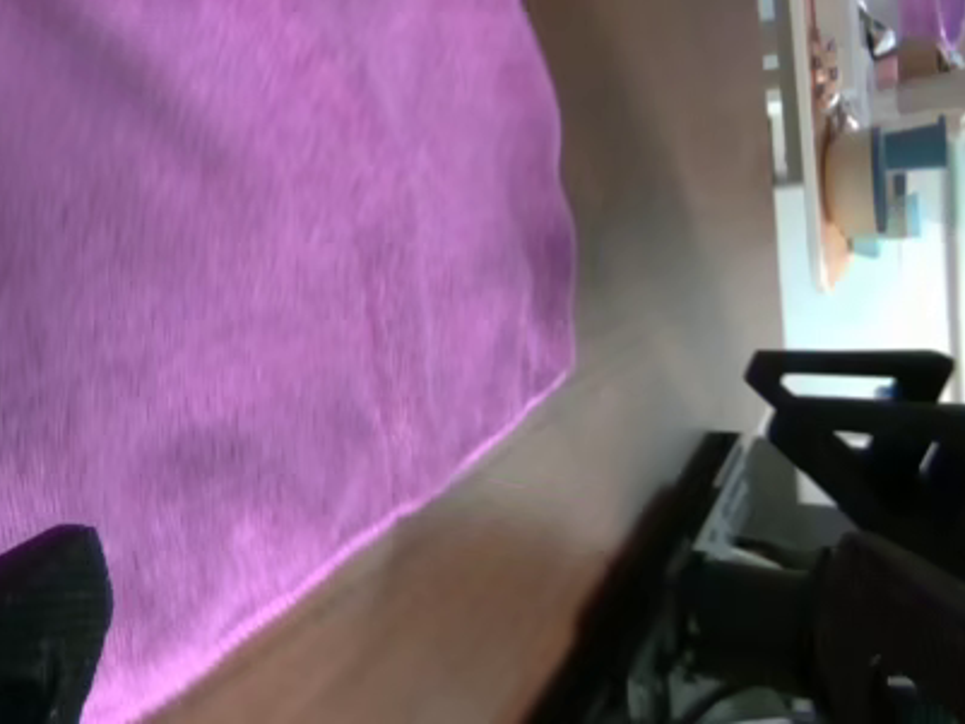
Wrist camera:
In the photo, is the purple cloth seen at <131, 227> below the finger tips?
No.
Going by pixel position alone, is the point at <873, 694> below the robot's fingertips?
Yes.
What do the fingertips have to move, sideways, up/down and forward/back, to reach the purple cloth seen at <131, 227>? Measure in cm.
Travel 6.8 cm to the left, 1.2 cm up and 8.3 cm forward.
